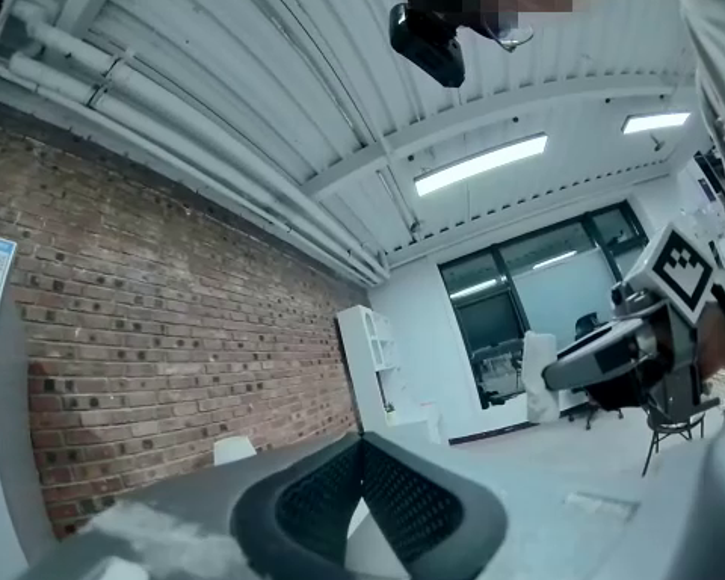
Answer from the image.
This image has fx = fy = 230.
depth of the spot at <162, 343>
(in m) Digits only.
0.762

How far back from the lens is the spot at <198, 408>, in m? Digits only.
0.786

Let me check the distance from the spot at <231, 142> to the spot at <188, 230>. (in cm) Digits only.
53.4

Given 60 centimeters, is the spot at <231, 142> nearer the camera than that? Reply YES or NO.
NO

